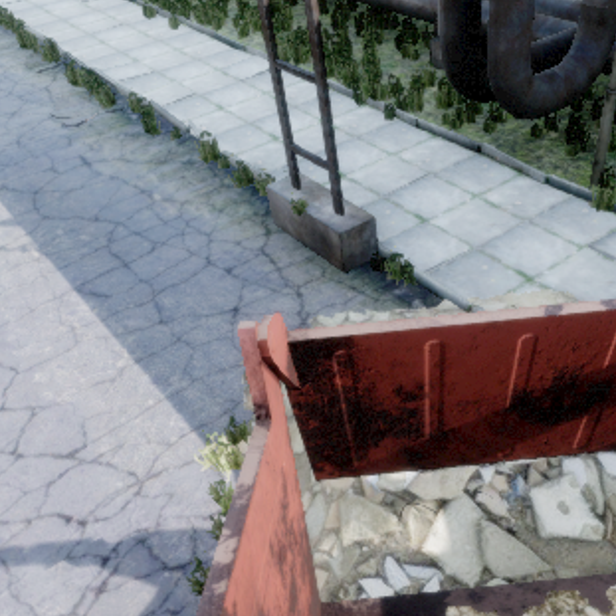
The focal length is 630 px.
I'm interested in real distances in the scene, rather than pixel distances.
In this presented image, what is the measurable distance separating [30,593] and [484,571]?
12.6 feet

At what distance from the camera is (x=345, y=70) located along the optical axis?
1369cm

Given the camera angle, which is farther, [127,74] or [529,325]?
[127,74]

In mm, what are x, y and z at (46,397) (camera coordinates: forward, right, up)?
(7475, -2858, -1064)

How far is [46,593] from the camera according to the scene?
540 centimetres

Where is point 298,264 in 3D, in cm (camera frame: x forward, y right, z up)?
(891, -8, 52)

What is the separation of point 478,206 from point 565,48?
337cm

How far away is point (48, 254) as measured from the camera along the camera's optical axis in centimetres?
1001

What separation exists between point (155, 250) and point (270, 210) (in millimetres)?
1788

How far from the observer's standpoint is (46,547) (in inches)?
228

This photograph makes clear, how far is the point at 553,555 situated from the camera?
4227mm

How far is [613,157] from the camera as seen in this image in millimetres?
10110

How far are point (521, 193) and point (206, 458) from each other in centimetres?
633

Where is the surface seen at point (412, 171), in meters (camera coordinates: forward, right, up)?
(10.54, 1.74, 2.09)

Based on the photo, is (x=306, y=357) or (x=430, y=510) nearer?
(x=306, y=357)

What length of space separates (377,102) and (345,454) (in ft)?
32.8

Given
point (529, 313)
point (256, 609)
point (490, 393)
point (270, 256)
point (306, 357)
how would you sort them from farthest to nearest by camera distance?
point (270, 256), point (490, 393), point (306, 357), point (529, 313), point (256, 609)

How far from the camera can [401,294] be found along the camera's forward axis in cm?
805

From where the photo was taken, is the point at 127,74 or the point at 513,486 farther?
the point at 127,74

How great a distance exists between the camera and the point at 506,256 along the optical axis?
27.5 feet

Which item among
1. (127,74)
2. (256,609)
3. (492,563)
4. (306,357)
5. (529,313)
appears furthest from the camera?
(127,74)

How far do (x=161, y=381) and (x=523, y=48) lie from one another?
6282 mm

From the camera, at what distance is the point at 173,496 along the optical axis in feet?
19.8
